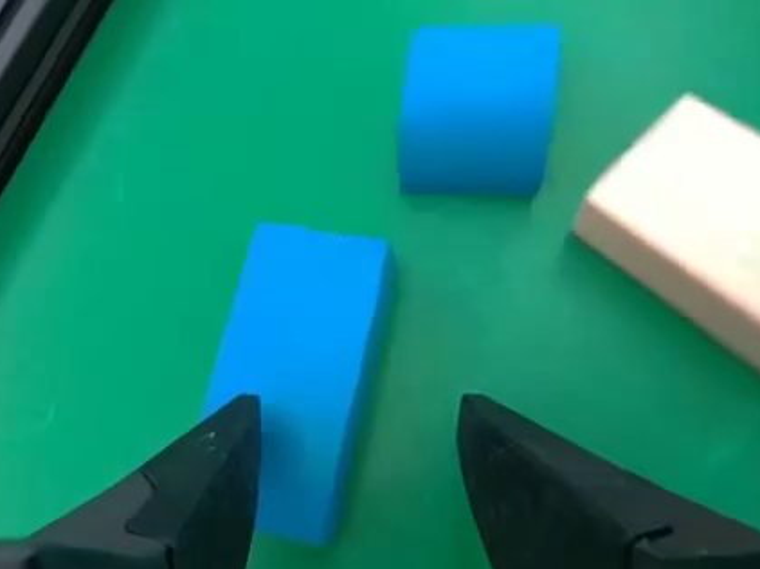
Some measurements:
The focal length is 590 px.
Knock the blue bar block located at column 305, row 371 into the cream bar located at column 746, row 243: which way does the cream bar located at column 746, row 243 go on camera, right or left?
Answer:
right
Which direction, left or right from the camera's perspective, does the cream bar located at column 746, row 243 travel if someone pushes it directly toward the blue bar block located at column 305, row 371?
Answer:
left
